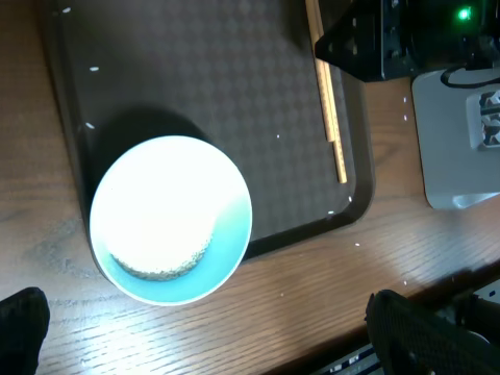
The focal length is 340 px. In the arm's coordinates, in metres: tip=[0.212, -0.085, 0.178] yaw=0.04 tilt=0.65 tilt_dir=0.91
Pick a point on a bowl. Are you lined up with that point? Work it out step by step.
Bowl: pixel (174, 163)
Going straight down, the gripper lands at: (108, 238)
Error right in the image ≈ 0.047 m
Error up in the image ≈ 0.056 m
Image right, in the arm's axes = (cos(yaw), sin(yaw)) = (cos(0.04), sin(0.04)) = (0.999, 0.040)
Image up, in the arm's axes = (-sin(yaw), cos(yaw)) = (-0.040, 0.999)
Move = error right × image right + error up × image up = 0.047 × (0.999, 0.040) + 0.056 × (-0.040, 0.999) = (0.045, 0.058) m
Target = tip + move = (0.212, -0.085) + (0.045, 0.058) = (0.257, -0.027) m
Distance to move = √(0.045² + 0.058²) = 0.073 m
Lined up (within 0.02 m)? 0.073 ≥ 0.02, so no
